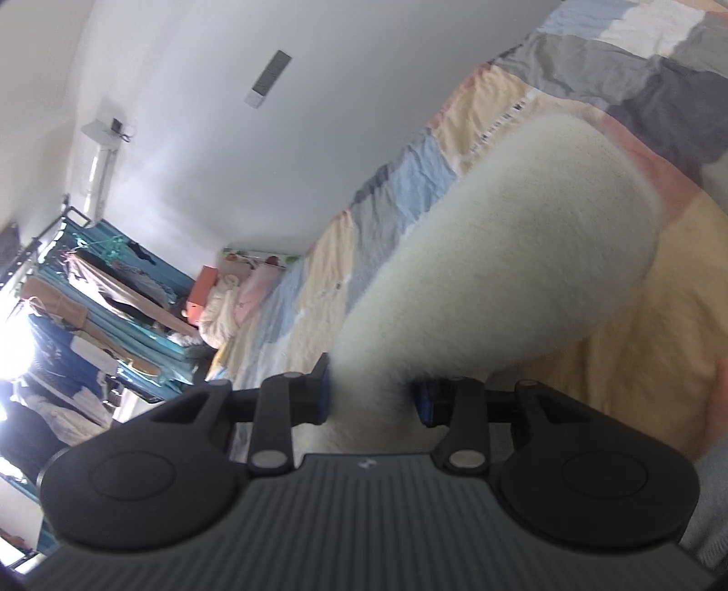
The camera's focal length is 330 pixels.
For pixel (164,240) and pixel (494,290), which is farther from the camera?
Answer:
It would be pixel (164,240).
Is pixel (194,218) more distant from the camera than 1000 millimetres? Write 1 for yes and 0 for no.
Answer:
1
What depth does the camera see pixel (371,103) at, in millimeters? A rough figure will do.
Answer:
The depth is 1557 millimetres.
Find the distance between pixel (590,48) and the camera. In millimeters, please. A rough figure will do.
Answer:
It's about 348 millimetres away.
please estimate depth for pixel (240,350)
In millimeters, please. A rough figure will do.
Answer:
Estimated at 1131 millimetres.
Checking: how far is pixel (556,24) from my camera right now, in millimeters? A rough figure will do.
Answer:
I'd estimate 468 millimetres.
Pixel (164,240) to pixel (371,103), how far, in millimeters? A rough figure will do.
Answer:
Roughly 1781 millimetres.
